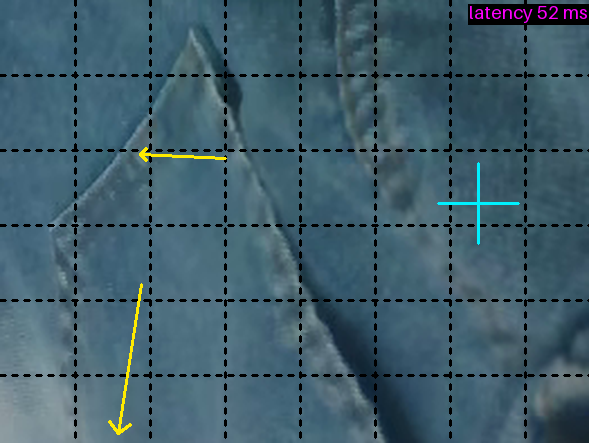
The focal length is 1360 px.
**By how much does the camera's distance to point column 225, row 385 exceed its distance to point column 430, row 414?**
Approximately 4.8 cm

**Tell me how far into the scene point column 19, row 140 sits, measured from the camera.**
Approximately 31.0 cm

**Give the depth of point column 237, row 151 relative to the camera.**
Approximately 23.5 cm

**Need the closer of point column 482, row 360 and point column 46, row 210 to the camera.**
Point column 482, row 360

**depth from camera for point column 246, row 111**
Approximately 22.9 cm

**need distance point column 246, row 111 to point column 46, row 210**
Approximately 9.7 cm

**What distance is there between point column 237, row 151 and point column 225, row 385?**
Approximately 5.2 cm

